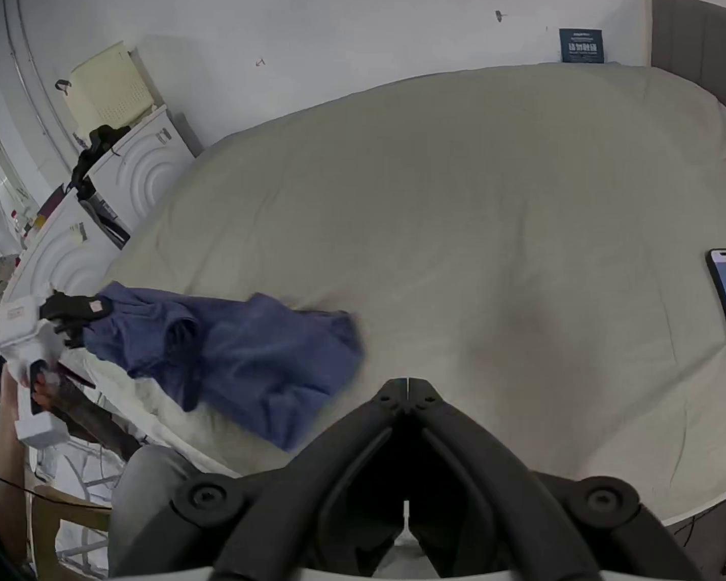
Tell me how far it is between the spot at pixel (204, 409) and the spot at pixel (557, 195). (Unit: cm) Answer: around 56.1cm
Please determine how far apart the spot at pixel (347, 173) and the spot at pixel (447, 58) are. (Unit: cm) Answer: around 74.5cm
Which object lies further away from the lens, the spot at pixel (204, 409) or the spot at pixel (482, 287)? Answer: the spot at pixel (204, 409)
please estimate depth for the spot at pixel (447, 58)
(Unit: cm) Answer: around 78.4cm
Let me know the depth of the spot at pixel (399, 215). (Unit: cm) Answer: around 39.8cm
Let me know the depth of the spot at pixel (347, 173). (Unit: cm) Answer: around 52.2cm
the depth at the spot at pixel (557, 195), in cm? Answer: around 30.9cm
